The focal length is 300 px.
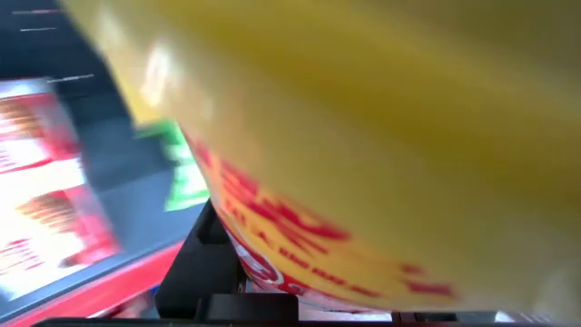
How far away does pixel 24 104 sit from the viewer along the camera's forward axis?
1.157 ft

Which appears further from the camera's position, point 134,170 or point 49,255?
point 134,170

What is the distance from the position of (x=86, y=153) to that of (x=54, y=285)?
22.0 cm

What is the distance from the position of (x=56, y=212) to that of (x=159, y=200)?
0.16 metres

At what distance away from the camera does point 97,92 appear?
50.3 cm

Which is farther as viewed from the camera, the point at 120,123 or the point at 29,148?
the point at 120,123

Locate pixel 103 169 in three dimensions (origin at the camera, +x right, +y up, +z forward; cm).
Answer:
(-28.8, -1.0, 46.1)

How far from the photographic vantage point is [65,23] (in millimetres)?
415

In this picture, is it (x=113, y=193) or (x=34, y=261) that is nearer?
(x=34, y=261)

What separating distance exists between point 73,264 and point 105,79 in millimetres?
307

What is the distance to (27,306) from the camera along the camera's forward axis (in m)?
0.32

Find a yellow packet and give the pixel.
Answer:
(363, 135)

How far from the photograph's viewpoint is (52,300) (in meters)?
0.33

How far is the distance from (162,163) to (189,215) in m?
0.12

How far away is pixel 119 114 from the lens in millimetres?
551

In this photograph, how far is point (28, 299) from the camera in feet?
1.07

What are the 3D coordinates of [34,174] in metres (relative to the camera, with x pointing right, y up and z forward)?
(-0.231, -0.011, 0.270)

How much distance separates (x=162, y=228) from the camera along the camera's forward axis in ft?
1.33
